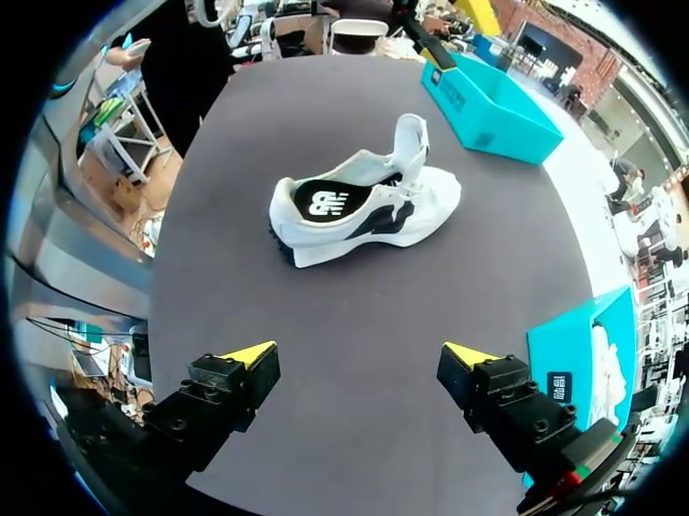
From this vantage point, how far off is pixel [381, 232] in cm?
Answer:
Approximately 29.1 cm.
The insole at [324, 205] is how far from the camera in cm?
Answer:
Approximately 26.2 cm.
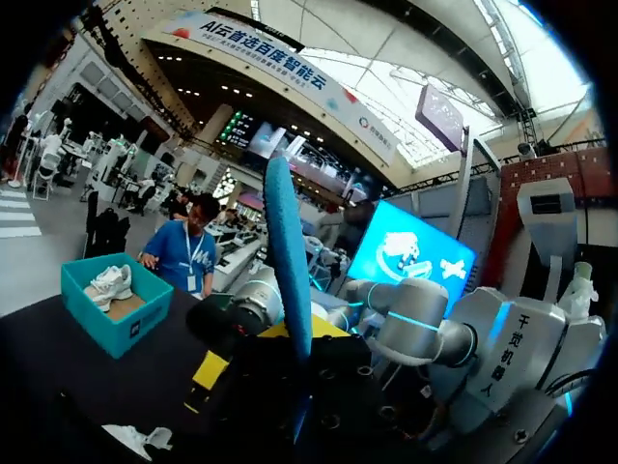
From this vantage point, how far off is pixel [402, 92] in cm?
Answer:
Approximately 453.7 cm.
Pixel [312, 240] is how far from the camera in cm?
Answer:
Approximately 300.7 cm.
